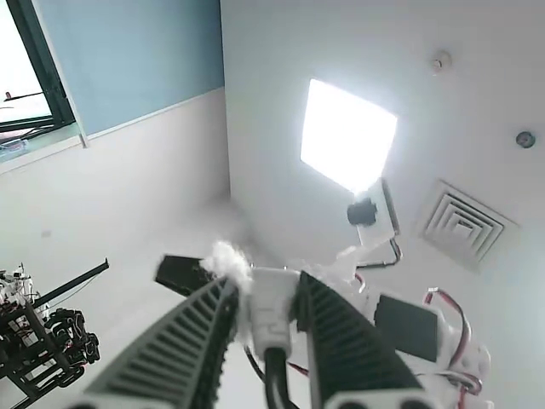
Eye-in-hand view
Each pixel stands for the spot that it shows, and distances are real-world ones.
> Quick check: how far is the point at (189, 330) from the point at (166, 392)?
about 0.7 in
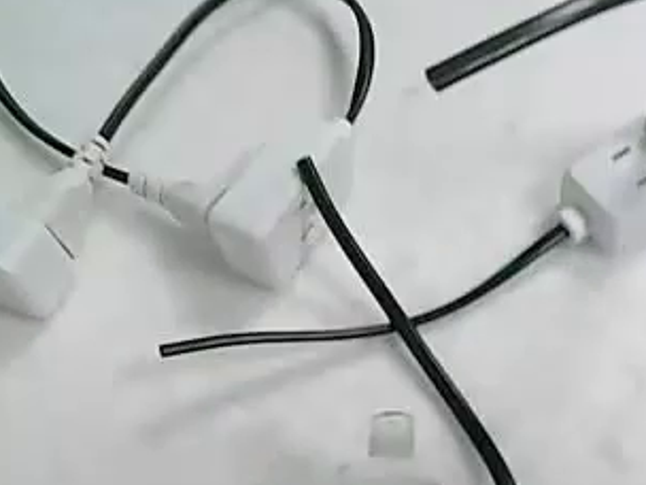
> Quick check: how far is the point at (326, 394) from the white rectangular plastic outlet socket @ (636, 198)?
about 3.9 in
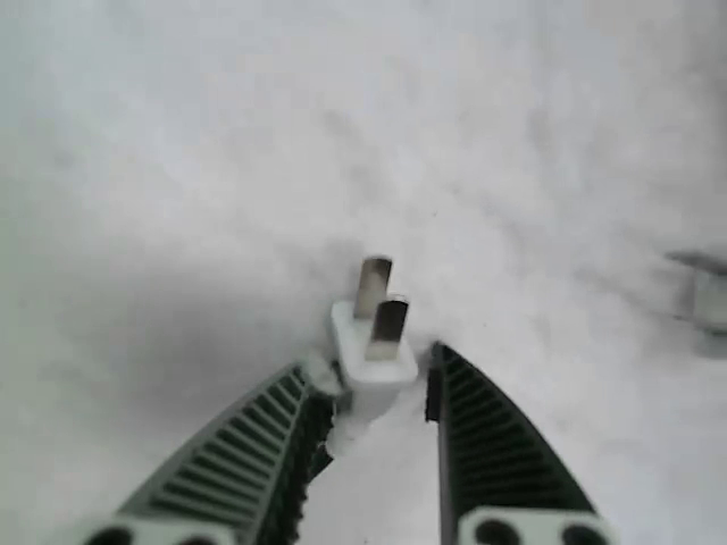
> Quick check: how far is the point at (210, 47) from the point at (75, 378)?
about 3.6 in
